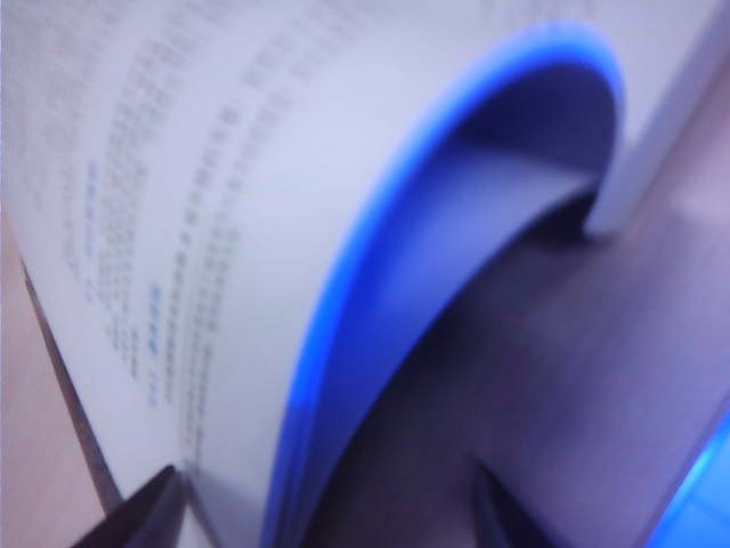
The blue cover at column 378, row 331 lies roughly 0.04 m from the fingertips.
